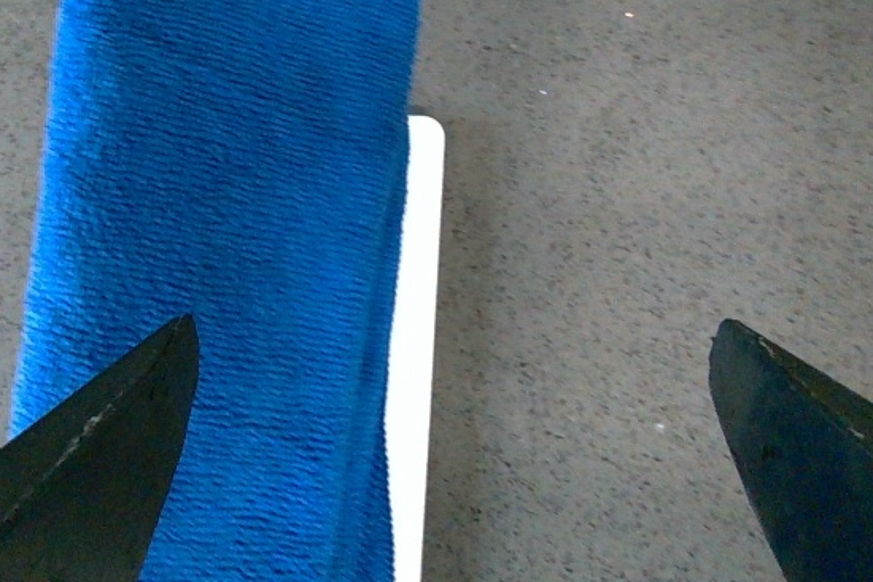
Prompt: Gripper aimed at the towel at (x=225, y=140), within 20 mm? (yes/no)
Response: No

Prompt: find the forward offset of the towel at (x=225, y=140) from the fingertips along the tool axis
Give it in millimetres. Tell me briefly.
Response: The towel at (x=225, y=140): 84 mm.

